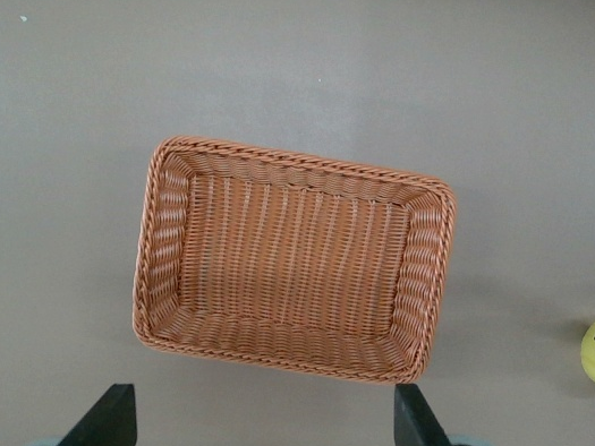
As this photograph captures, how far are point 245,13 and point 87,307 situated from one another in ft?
1.384

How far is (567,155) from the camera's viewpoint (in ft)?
1.830

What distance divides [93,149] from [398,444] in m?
0.520

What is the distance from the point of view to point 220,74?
0.538 meters

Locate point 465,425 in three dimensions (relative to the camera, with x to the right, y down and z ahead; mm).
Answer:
(227, 274, 590)

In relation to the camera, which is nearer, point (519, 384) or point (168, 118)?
point (168, 118)

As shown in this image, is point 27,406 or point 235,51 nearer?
point 235,51

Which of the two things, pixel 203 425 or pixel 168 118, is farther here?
pixel 203 425

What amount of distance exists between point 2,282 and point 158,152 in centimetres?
29.0

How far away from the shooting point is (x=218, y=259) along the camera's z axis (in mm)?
559

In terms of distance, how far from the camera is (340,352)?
1.780 ft

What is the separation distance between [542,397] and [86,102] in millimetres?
707

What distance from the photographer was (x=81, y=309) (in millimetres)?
565

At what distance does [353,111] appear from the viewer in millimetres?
546

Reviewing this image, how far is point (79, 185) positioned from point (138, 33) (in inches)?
7.91

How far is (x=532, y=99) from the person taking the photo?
1.803 feet

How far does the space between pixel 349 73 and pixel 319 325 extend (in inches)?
12.68

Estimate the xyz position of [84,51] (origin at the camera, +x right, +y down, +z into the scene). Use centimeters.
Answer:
(-26.1, -21.0, 53.3)

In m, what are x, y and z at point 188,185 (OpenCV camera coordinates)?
(-0.133, -0.046, 0.534)

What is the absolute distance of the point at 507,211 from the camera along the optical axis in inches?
22.15

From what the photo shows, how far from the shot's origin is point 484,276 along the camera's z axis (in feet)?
1.873
